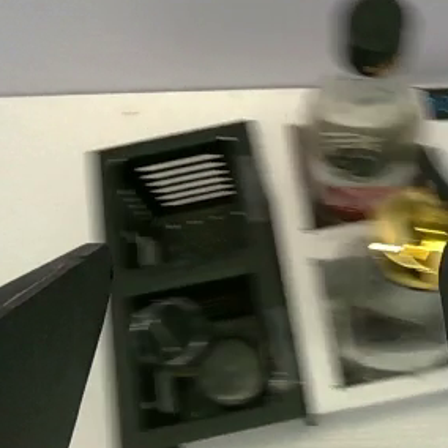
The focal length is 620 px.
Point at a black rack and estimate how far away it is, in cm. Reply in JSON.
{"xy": [185, 202], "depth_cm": 48.5}
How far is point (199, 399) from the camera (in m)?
0.363
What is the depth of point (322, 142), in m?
0.332
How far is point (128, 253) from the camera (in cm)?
39.2
